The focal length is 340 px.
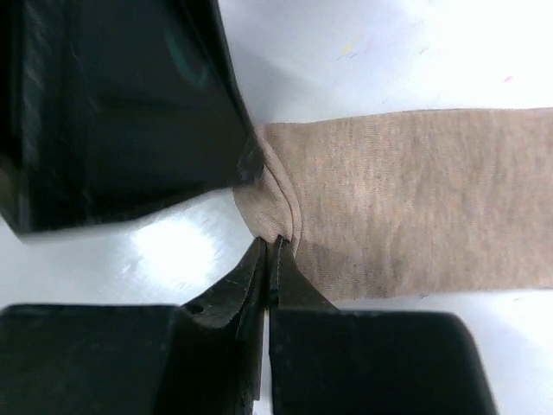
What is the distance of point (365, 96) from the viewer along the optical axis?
15.4cm

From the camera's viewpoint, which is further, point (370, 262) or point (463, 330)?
point (370, 262)

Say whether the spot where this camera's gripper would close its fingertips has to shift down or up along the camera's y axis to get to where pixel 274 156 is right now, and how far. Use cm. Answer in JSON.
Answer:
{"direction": "up", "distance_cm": 4.0}

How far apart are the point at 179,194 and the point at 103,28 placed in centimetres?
4.3

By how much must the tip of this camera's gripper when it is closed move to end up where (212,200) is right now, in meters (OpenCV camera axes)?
(-0.027, -0.021, 0.007)

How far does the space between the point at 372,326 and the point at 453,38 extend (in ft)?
0.539

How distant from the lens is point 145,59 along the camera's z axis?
0.235 ft

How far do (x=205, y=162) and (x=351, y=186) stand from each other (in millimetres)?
70

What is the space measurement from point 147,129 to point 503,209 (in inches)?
5.57

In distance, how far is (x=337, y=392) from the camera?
2.9 centimetres

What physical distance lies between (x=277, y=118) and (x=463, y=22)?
0.312 feet

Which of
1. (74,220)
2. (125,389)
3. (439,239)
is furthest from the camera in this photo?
(439,239)

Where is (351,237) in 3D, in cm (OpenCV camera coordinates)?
(2.9, 1.4, 14.7)

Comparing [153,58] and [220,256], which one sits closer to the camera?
[153,58]

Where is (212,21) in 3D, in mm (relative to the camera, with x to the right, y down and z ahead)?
(-17, -45, 82)

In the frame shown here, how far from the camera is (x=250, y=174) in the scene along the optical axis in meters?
0.129

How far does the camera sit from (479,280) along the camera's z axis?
144 millimetres

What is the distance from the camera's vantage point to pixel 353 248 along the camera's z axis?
14.7 centimetres

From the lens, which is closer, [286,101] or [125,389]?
[125,389]

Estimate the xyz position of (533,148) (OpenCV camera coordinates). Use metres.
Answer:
(0.107, -0.025, 0.144)

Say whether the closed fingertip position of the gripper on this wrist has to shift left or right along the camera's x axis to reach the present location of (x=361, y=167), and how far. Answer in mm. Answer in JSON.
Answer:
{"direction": "right", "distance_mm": 39}

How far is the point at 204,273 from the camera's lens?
15.6 cm

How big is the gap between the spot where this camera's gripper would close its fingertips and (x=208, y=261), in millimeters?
31

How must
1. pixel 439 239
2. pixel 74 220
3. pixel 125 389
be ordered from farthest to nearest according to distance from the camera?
pixel 439 239
pixel 74 220
pixel 125 389

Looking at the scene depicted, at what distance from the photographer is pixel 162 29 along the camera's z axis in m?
0.073

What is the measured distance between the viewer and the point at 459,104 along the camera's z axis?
15.3 cm
